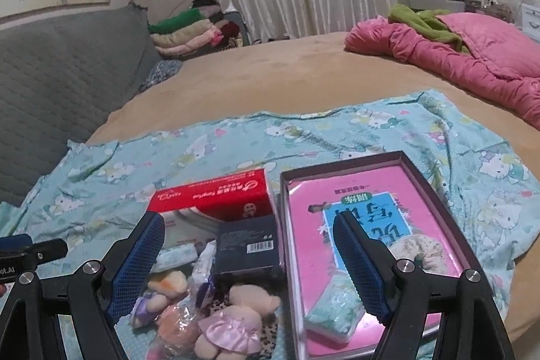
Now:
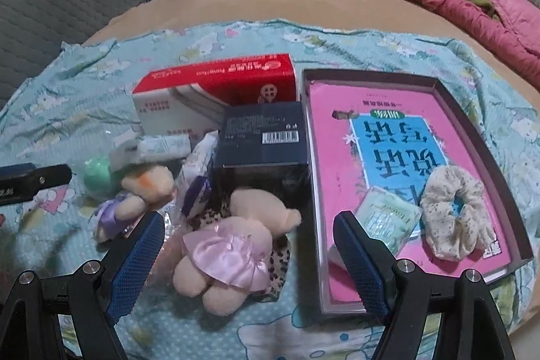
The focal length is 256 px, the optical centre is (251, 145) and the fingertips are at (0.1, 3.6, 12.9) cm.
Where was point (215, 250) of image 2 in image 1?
[221, 329]
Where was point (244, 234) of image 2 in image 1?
[240, 318]
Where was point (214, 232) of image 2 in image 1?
[219, 318]
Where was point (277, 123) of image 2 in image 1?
[257, 235]
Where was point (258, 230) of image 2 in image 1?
[249, 314]
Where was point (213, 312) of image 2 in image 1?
out of view
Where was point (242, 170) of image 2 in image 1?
[235, 273]
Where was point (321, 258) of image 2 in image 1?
[301, 326]
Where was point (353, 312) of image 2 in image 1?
out of view
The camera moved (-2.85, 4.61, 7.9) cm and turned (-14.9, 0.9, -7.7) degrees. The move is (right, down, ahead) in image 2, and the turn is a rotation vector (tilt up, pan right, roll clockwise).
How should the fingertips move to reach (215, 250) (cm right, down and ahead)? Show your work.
In image 1: (221, 329)
Lens distortion: too large to triangulate
Estimated depth ~ 15.1 cm
Right of the camera ~ -2.2 cm
Down from the camera ~ 6.6 cm
Offset = (right, down, depth) - fingertips = (-2.2, 6.6, 15.1) - (0.1, 3.6, 12.9) = (-2.3, 3.0, 2.2) cm
Is that point where the fingertips would close? no
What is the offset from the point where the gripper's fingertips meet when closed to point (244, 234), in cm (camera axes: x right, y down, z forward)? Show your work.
In image 1: (240, 318)
Lens distortion: too large to triangulate
Estimated depth ~ 16.5 cm
Right of the camera ~ -0.4 cm
Down from the camera ~ 6.0 cm
Offset = (right, down, depth) - fingertips = (-0.4, 6.0, 16.5) - (0.1, 3.6, 12.9) = (-0.5, 2.4, 3.6) cm
Is that point where the fingertips would close? no
